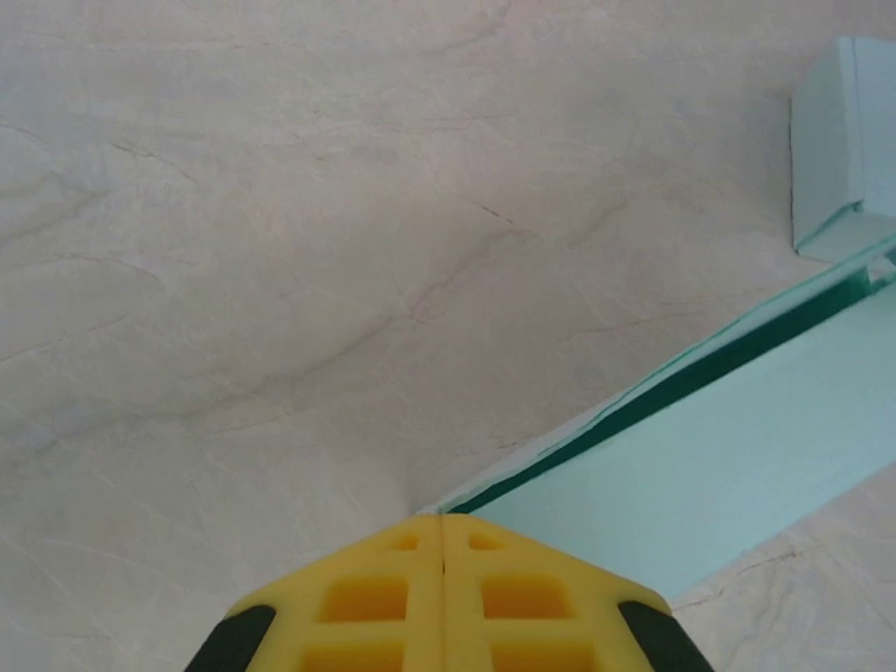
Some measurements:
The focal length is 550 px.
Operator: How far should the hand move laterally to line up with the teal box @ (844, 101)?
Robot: 19.0 centimeters right
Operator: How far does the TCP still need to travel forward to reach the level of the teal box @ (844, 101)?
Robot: approximately 21.1 centimeters
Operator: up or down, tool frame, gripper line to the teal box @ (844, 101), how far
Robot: 6.0 centimeters up
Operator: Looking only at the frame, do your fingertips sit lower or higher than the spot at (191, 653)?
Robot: higher
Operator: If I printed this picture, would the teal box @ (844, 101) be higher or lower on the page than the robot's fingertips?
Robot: higher
